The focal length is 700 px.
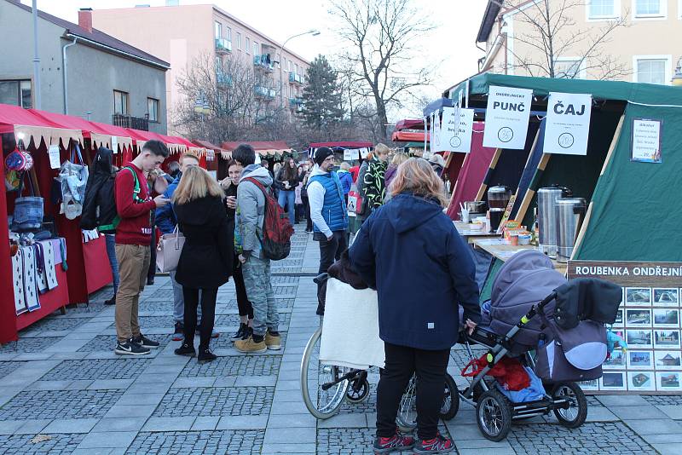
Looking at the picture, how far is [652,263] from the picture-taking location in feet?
17.7

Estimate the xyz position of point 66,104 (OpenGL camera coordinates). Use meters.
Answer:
(-10.28, 4.61, -26.28)

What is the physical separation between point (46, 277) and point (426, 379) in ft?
18.2

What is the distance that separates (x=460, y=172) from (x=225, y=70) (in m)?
34.1

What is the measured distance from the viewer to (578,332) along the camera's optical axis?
421 cm

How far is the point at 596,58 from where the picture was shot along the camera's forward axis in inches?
965

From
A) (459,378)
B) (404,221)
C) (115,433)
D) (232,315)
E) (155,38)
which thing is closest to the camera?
(404,221)

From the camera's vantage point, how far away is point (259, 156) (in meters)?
20.2

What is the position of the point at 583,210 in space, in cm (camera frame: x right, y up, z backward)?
(207, 15, -600)

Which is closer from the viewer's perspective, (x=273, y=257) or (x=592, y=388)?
(x=592, y=388)

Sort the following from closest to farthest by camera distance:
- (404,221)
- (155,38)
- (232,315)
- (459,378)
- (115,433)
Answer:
(404,221) < (115,433) < (459,378) < (232,315) < (155,38)

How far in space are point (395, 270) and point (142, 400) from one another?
253cm

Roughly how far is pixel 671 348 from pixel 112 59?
2905 centimetres

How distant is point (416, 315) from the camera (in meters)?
3.97

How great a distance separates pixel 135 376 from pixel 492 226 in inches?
170

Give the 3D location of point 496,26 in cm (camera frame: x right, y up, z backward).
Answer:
(724, 935, -3272)

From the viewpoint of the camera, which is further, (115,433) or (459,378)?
(459,378)

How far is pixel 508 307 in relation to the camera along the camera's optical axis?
450 cm

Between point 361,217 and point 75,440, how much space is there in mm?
6567

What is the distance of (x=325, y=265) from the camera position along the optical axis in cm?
826

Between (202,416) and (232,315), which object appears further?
(232,315)

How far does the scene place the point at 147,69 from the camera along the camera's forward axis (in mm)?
33688

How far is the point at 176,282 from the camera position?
22.9ft
